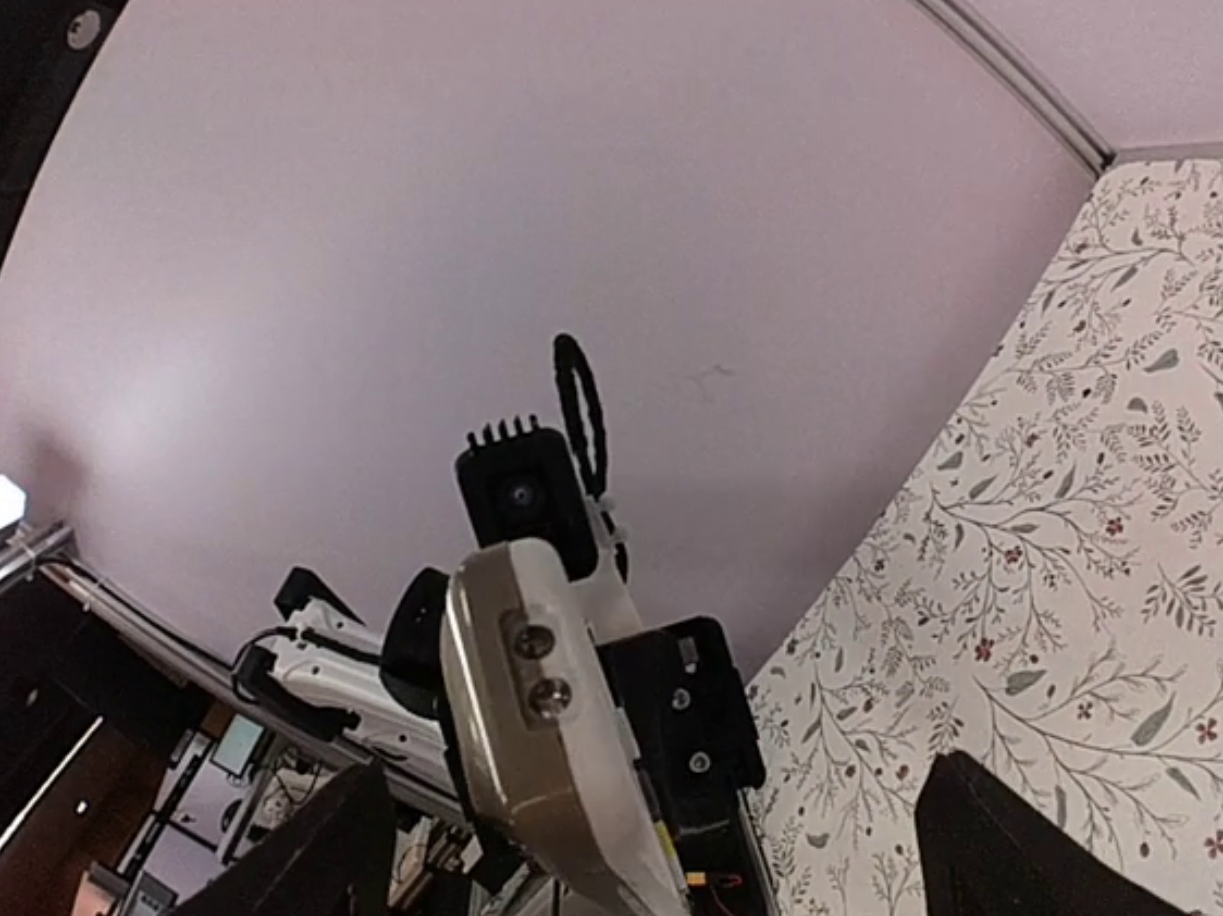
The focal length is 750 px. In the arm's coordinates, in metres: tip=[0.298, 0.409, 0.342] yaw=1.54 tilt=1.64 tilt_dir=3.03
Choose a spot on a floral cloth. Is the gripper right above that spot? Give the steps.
Floral cloth: pixel (1089, 601)
Where the gripper would land: (654, 806)
Gap right in the image ≈ 0.049 m
Gap up in the image ≈ 0.281 m
Image right, in the arm's axes = (cos(yaw), sin(yaw)) = (cos(1.54), sin(1.54)) = (0.031, 1.000)
Image up, in the arm's axes = (-sin(yaw), cos(yaw)) = (-1.000, 0.031)
Move = gap right × image right + gap up × image up = 0.049 × (0.031, 1.000) + 0.281 × (-1.000, 0.031) = (-0.279, 0.058) m
Goal = tip + move = (0.298, 0.409) + (-0.279, 0.058) = (0.019, 0.467) m
Distance to move = √((-0.279)² + 0.058²) = 0.285 m
Lined up (within 0.02 m)? 0.285 ≥ 0.02, so no
